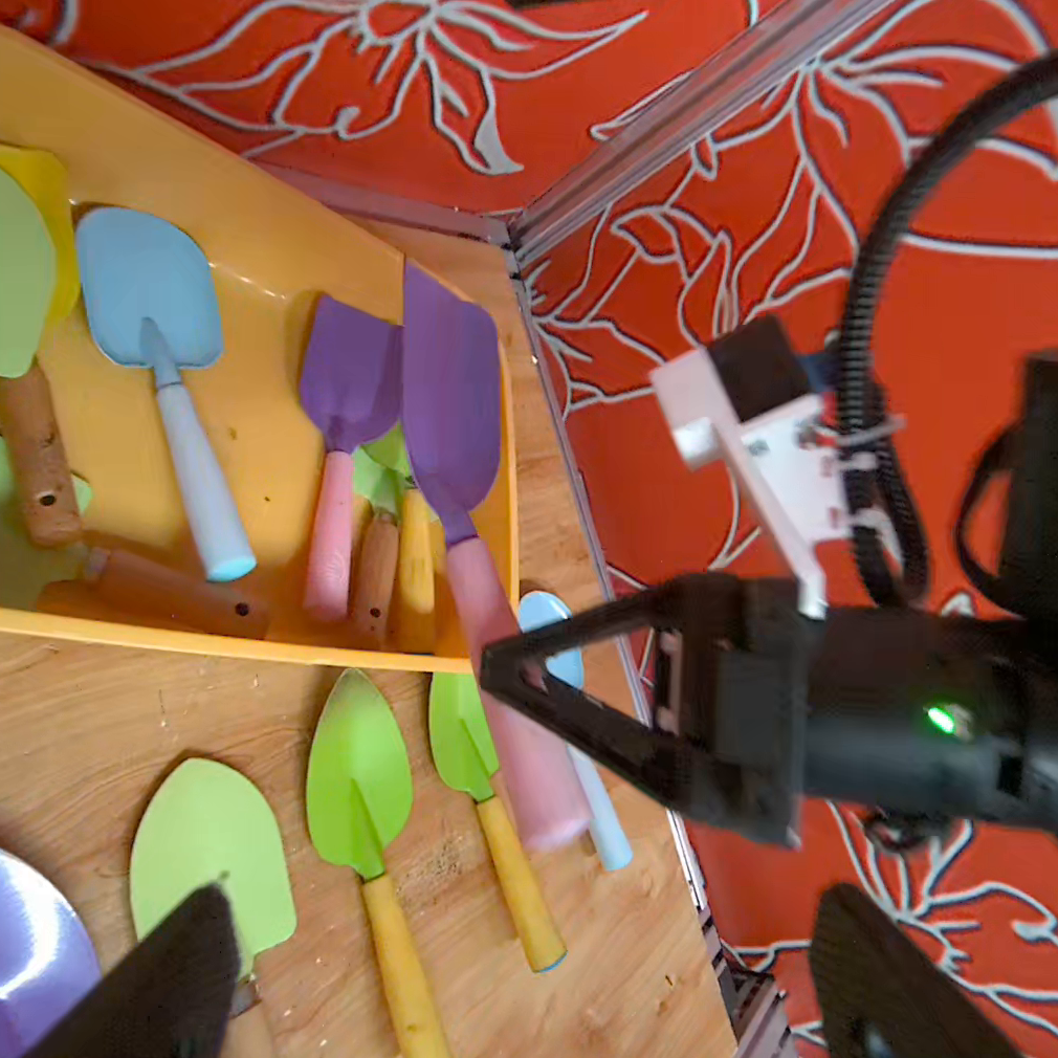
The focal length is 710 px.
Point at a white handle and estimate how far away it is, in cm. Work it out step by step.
Pixel: (202, 483)
Edge pixels: (165, 381), (235, 579)
Apparent span = √((235 - 165)² + (579 - 381)²) = 210 px
True span ≈ 10.8 cm
Distance from the camera = focal length · true span / apparent span = 710 · 10.8 / 210 = 36.5 cm
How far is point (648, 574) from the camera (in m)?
0.71
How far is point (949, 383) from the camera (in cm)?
52.1
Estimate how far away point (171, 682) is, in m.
0.36
